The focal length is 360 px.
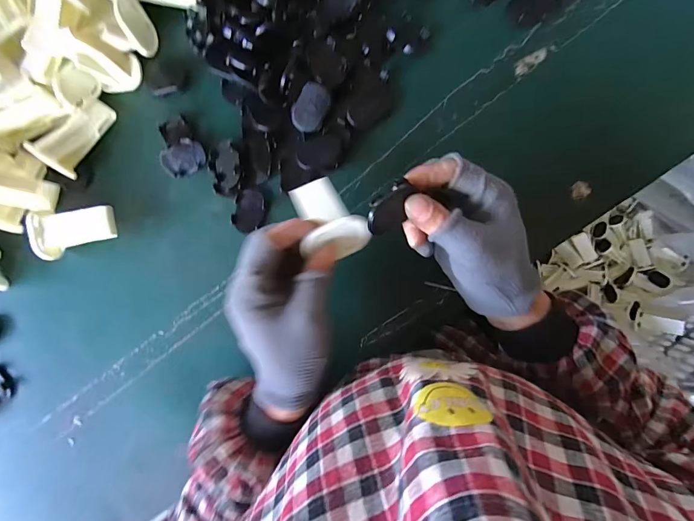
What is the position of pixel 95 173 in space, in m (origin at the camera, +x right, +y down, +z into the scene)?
(-0.257, -0.089, 0.366)

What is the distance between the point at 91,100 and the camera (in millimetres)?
354

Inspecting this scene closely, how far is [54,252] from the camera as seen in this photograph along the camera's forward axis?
1.157 ft

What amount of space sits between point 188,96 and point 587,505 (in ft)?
1.410

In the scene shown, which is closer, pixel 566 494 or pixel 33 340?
pixel 566 494

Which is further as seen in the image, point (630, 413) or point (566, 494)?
point (630, 413)

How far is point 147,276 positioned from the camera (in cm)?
36.1

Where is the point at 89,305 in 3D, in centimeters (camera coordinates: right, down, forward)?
(-26.4, 4.6, 36.8)

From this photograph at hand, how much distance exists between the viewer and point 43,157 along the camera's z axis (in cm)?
33.1

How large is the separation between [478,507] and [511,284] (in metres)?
0.166

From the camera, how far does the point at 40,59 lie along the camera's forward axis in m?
0.309

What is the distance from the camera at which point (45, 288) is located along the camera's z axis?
1.217 ft

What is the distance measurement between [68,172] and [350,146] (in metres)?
0.272

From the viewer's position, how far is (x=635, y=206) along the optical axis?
2.821 feet

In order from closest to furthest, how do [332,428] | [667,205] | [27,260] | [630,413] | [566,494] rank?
[566,494]
[332,428]
[630,413]
[27,260]
[667,205]

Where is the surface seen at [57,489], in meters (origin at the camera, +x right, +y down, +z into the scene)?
(-0.297, 0.234, 0.368)

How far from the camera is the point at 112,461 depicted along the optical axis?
0.362 m

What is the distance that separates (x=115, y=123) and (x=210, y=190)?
124 millimetres

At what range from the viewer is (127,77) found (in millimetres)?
354

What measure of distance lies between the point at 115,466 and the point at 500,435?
15.09 inches

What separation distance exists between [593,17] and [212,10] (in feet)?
1.146

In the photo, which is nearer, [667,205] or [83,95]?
[83,95]

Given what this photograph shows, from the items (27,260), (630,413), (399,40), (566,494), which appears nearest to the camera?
(566,494)
